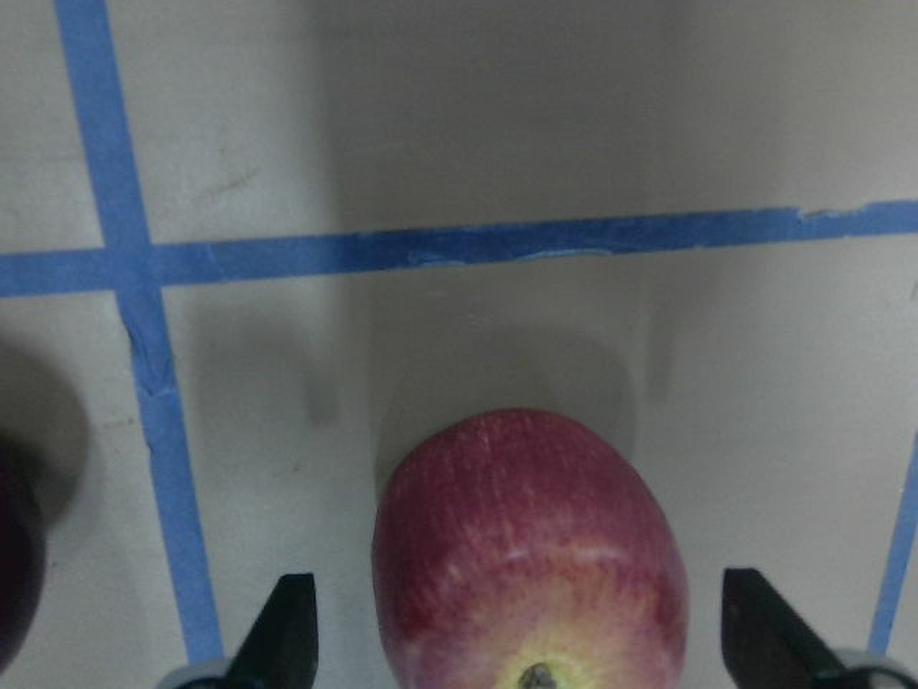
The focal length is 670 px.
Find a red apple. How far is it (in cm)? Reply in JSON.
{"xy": [531, 573], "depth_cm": 13.3}
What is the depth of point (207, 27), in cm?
14.3
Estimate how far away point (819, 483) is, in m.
0.224
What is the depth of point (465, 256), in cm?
17.1
